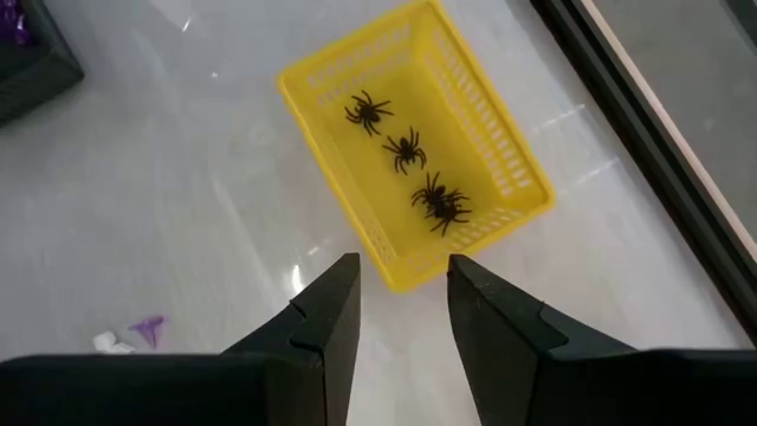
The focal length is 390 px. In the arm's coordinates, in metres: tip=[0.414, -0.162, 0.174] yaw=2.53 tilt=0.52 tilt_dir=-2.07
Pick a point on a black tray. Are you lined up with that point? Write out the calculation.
Black tray: at (40, 70)
Going straight down, the gripper lands at: (408, 273)
Gap right in the image ≈ -0.245 m
Gap up in the image ≈ 0.132 m
Image right, in the arm's axes = (cos(yaw), sin(yaw)) = (cos(2.53), sin(2.53)) = (-0.819, 0.574)
Image up, in the arm's axes = (-sin(yaw), cos(yaw)) = (-0.574, -0.819)
Move = gap right × image right + gap up × image up = -0.245 × (-0.819, 0.574) + 0.132 × (-0.574, -0.819) = (0.125, -0.249) m
Goal = tip + move = (0.414, -0.162) + (0.125, -0.249) = (0.539, -0.411) m
Distance to move = √(0.125² + (-0.249)²) = 0.279 m
Lined up (within 0.02 m)? 0.279 ≥ 0.02, so no
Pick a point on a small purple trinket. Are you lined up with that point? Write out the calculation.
Small purple trinket: at (148, 327)
Going straight down, the gripper lands at: (408, 273)
Gap right in the image ≈ -0.187 m
Gap up in the image ≈ -0.041 m
Image right, in the arm's axes = (cos(yaw), sin(yaw)) = (cos(2.53), sin(2.53)) = (-0.819, 0.574)
Image up, in the arm's axes = (-sin(yaw), cos(yaw)) = (-0.574, -0.819)
Move = gap right × image right + gap up × image up = -0.187 × (-0.819, 0.574) + (-0.041) × (-0.574, -0.819) = (0.177, -0.074) m
Goal = tip + move = (0.414, -0.162) + (0.177, -0.074) = (0.591, -0.236) m
Distance to move = √(0.177² + (-0.074)²) = 0.192 m
Lined up (within 0.02 m)? 0.192 ≥ 0.02, so no
